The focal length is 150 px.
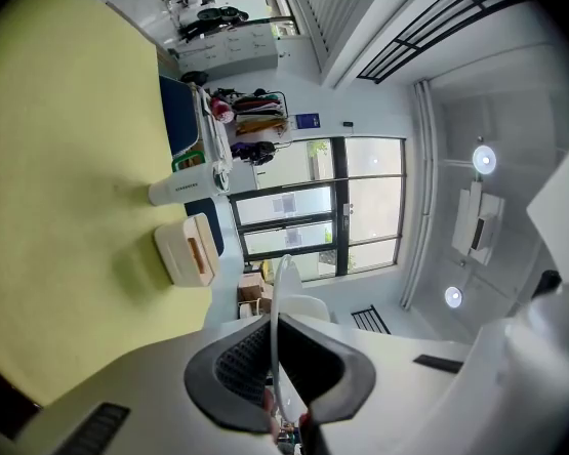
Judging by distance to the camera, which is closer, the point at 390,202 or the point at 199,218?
the point at 199,218

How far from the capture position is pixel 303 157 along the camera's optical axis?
3.210 m

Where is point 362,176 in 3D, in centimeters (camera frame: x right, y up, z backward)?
(182.2, 119.9, -341.1)

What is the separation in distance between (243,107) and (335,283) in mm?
4398

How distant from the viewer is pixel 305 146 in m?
3.135

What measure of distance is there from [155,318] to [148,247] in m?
0.199

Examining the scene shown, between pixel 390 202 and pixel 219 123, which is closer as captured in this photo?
pixel 219 123

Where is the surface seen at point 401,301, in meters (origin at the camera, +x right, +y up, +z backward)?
(3.932, -2.375, -4.198)

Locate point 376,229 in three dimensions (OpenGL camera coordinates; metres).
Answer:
(2.490, -0.013, -3.909)

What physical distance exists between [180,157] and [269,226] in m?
3.268

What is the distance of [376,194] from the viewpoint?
359.3 centimetres

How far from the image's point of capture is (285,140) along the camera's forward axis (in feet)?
8.469

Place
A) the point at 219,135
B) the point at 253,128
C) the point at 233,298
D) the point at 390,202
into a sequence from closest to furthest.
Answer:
the point at 219,135 → the point at 253,128 → the point at 233,298 → the point at 390,202

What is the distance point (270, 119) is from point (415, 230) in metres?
4.391

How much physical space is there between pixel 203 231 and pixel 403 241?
509.1cm

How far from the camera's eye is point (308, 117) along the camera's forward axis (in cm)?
269.9

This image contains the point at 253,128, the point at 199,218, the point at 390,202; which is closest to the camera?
the point at 199,218

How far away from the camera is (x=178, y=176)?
35.0cm

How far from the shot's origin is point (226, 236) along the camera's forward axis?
289.7cm

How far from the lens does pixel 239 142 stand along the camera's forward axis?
8.287 ft

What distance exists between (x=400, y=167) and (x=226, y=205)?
4.351 m

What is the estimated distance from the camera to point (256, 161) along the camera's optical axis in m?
2.563

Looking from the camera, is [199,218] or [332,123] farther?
[332,123]
